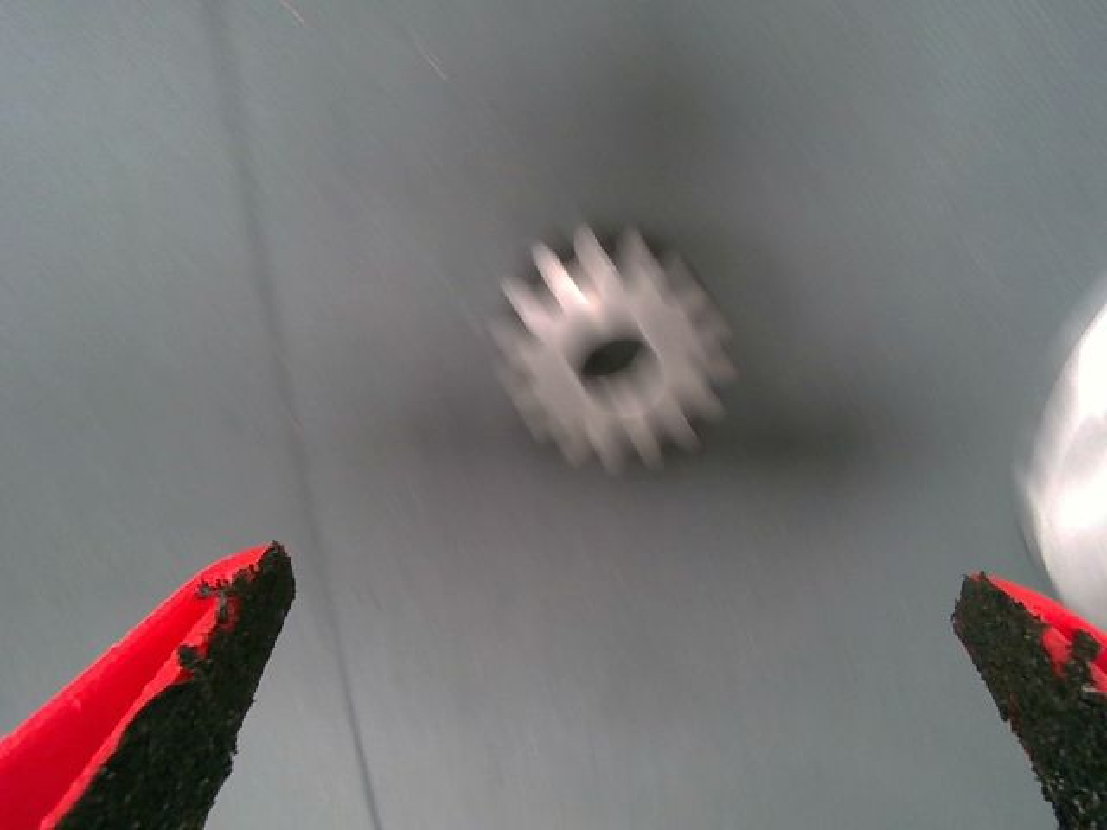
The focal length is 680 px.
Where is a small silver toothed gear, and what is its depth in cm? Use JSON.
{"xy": [632, 310], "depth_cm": 13.6}
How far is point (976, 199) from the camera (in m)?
0.127
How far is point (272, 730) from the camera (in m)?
0.195
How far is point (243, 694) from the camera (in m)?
0.079
